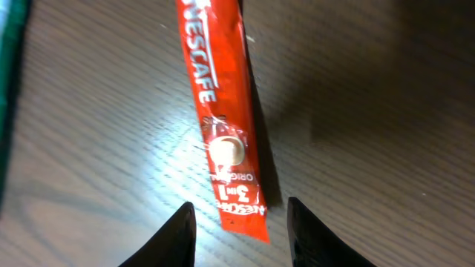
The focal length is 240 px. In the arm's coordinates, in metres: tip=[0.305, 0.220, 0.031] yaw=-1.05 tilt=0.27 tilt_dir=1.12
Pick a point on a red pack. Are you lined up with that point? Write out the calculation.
Red pack: pixel (211, 30)
Going straight down, the gripper lands at: (244, 187)
Gap right in the picture ≈ -0.015 m
Gap up in the picture ≈ 0.076 m
Picture right, in the arm's axes = (cos(yaw), sin(yaw)) = (cos(-1.05), sin(-1.05)) = (0.498, -0.867)
Picture up, in the arm's axes = (-sin(yaw), cos(yaw)) = (0.867, 0.498)
Move = gap right × picture right + gap up × picture up = -0.015 × (0.498, -0.867) + 0.076 × (0.867, 0.498) = (0.058, 0.051) m
Target = tip + move = (0.305, 0.220) + (0.058, 0.051) = (0.363, 0.271) m
Length of the move = √(0.058² + 0.051²) = 0.077 m
Lined up (within 0.02 m)? 0.077 ≥ 0.02, so no
